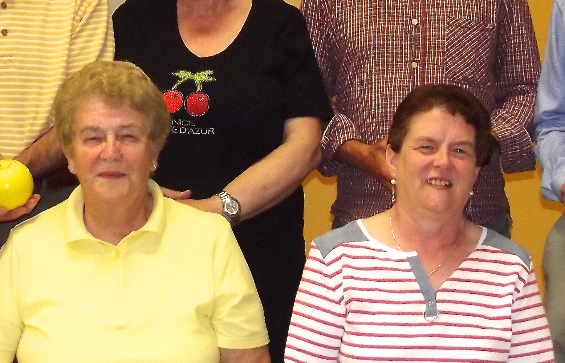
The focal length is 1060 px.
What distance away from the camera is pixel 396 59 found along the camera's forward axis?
11.1ft

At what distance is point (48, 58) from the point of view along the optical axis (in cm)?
306

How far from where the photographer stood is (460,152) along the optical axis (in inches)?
96.8

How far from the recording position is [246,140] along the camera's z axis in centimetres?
309

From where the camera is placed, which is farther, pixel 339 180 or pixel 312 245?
pixel 339 180

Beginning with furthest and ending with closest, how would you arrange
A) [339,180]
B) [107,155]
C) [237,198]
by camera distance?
[339,180] > [237,198] > [107,155]

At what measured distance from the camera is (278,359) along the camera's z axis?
3.13 m

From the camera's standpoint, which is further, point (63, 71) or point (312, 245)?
point (63, 71)

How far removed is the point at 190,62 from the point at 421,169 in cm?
94

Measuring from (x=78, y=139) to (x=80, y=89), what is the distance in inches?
4.7

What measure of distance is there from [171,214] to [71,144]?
296mm

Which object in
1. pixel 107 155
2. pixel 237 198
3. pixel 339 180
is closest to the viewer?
pixel 107 155

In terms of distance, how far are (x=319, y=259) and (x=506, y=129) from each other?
3.57 feet

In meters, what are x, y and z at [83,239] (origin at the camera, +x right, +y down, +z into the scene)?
(-0.47, 0.14, 2.49)

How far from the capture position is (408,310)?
243 centimetres

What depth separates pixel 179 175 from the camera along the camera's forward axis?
3.08 m

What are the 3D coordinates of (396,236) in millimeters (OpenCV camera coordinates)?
(269, 131, 2518)

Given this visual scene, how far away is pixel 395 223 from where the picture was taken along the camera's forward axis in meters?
2.54

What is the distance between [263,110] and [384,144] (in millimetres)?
411

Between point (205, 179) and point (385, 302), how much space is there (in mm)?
832

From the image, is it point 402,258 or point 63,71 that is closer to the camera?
point 402,258

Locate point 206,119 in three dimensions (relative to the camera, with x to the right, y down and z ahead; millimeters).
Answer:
(-221, -180, 3065)

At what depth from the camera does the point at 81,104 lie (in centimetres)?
251
